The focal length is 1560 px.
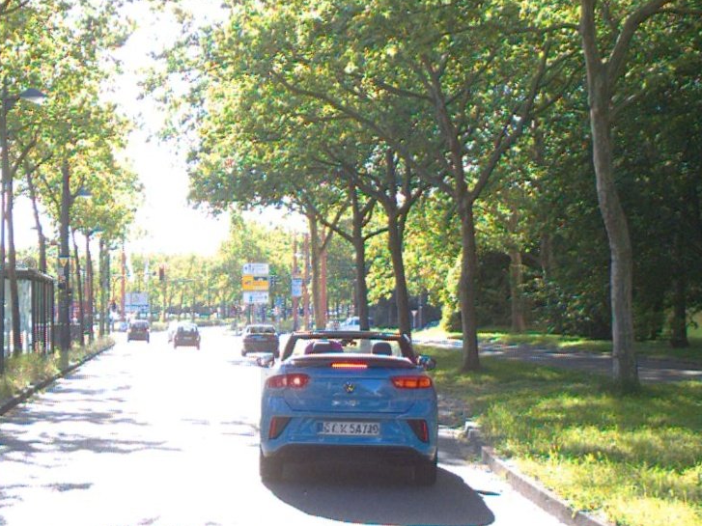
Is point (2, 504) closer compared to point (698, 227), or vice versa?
point (2, 504)

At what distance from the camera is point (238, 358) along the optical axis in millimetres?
65203

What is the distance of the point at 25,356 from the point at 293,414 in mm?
21132

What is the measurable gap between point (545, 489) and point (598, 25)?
2386 cm

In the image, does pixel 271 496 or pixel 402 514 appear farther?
pixel 271 496

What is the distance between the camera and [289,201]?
7862 centimetres

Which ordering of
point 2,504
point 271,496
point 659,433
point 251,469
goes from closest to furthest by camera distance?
point 2,504 → point 271,496 → point 251,469 → point 659,433

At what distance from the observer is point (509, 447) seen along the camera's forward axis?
1783cm

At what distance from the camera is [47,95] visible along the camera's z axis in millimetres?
38846

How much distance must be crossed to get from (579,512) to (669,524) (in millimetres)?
1916

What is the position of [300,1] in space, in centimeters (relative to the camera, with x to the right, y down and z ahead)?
(-122, -589, 3718)

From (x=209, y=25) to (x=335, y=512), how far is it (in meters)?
30.5

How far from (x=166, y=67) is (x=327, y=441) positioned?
2942 centimetres

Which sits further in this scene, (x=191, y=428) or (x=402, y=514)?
(x=191, y=428)

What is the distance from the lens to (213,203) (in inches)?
3059

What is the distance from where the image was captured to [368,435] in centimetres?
1450

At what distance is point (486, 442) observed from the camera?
62.8 ft

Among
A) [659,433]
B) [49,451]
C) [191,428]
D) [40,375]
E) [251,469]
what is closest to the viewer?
[251,469]

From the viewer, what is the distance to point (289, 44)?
38.9 metres

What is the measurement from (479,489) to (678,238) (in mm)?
42169

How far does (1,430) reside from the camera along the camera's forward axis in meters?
20.7

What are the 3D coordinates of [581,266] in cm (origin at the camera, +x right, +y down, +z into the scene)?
(866, 17, 6047)

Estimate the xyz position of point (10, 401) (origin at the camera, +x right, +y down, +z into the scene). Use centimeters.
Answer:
(-570, 221, 2569)
